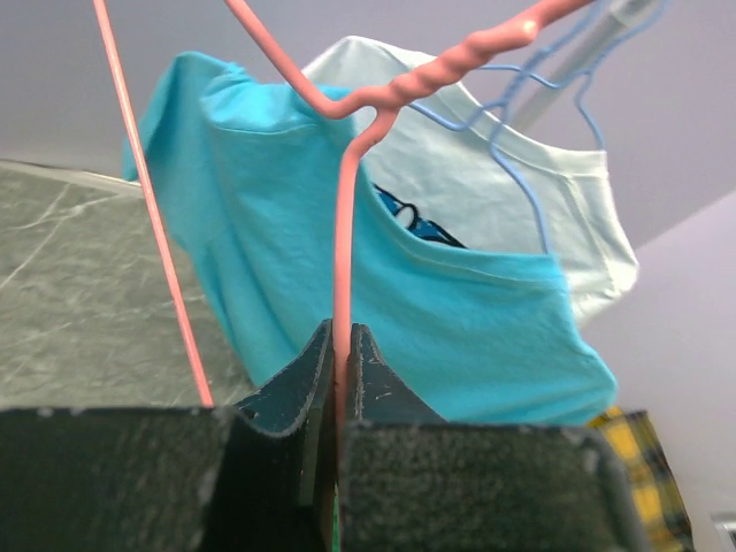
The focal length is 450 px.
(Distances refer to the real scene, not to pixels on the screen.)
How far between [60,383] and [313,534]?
53.5 cm

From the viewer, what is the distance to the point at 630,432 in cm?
77.2

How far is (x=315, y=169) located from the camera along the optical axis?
313mm

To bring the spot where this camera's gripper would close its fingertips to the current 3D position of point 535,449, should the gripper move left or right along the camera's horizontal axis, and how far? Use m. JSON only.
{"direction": "right", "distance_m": 0.018}

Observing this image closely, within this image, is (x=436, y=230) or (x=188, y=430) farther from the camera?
(x=436, y=230)

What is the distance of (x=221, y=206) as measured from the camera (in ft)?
1.159

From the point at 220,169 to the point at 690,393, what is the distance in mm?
894

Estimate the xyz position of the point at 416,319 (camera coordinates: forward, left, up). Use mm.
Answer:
(359, -40, -32)

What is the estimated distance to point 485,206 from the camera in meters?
0.491

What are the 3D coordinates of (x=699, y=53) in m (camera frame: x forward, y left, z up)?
(0.578, -0.432, 0.292)

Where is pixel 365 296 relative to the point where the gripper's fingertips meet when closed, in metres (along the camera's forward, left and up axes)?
(0.221, -0.005, 0.004)

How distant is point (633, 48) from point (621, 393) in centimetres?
66.4

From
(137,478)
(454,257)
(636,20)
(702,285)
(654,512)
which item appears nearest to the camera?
(137,478)

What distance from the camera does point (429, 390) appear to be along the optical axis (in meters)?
0.407

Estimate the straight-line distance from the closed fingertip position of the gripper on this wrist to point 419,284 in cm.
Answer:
19.2

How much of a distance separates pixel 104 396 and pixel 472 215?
18.21 inches

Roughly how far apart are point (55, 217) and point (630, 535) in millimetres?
702

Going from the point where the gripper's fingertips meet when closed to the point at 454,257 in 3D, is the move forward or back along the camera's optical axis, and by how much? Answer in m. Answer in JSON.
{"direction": "forward", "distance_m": 0.140}

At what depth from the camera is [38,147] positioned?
592mm

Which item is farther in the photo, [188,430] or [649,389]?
[649,389]

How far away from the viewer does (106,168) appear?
0.636 m

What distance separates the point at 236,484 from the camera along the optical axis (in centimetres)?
4.0

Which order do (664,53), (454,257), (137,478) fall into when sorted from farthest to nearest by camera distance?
(664,53) > (454,257) > (137,478)

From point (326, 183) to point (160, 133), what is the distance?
0.451ft

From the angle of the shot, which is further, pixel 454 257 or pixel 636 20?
pixel 636 20

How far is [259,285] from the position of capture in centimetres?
40.7

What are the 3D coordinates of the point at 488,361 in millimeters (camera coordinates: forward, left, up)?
(354, -96, -65)
